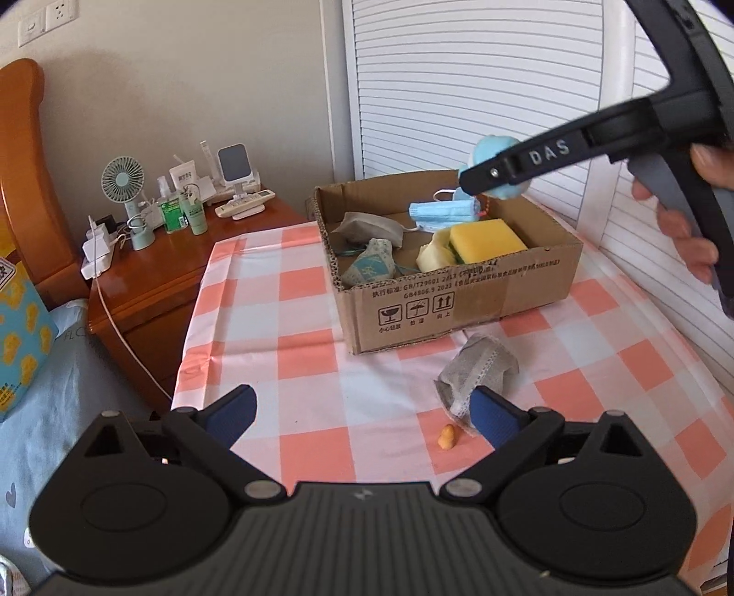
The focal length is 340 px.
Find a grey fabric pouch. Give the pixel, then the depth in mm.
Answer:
[369, 226], 396 mm

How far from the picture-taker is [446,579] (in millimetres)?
37

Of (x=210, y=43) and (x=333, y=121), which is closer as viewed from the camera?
(x=210, y=43)

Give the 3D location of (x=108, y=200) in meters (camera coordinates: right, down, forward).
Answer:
(-0.671, -0.281, 0.682)

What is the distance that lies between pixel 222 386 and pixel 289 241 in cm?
25.1

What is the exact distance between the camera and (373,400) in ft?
0.905

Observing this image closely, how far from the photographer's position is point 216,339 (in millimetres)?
332

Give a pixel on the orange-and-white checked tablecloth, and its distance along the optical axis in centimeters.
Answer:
[298,330], 34.1 centimeters

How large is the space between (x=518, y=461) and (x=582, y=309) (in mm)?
342

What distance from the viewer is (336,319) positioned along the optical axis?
0.351 metres

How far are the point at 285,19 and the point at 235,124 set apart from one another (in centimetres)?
34.7

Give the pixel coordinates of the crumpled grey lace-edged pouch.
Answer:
(477,372)

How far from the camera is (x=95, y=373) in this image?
45.4 cm

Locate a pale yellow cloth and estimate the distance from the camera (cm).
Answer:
(431, 250), 34.7 cm

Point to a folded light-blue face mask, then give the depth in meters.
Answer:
[441, 212], 0.395 meters

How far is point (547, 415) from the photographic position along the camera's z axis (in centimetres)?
8.8

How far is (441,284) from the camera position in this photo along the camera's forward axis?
27.8 centimetres

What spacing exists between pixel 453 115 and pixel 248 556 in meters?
0.782

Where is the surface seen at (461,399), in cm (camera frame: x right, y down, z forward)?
(7.3, 6.9, 24.7)

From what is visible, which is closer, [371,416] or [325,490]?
[325,490]

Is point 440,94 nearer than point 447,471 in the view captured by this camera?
No

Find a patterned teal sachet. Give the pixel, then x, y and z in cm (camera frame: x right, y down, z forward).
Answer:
(367, 264), at (0.3, -4.4, 34.8)

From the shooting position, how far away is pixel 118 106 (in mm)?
573
